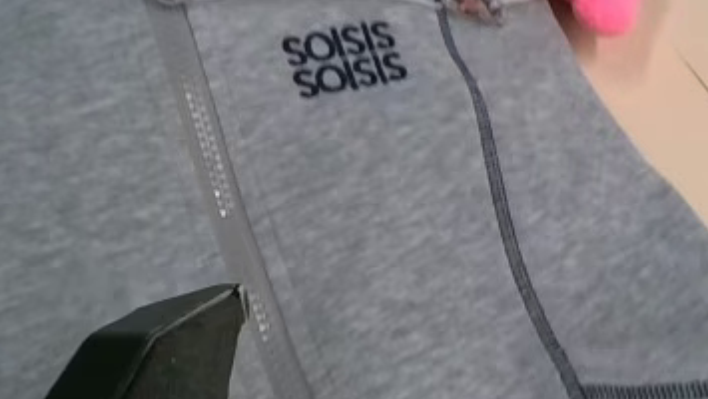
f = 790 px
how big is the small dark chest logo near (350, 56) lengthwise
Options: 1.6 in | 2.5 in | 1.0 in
1.6 in
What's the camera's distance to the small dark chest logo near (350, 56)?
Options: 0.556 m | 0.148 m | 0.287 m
0.287 m
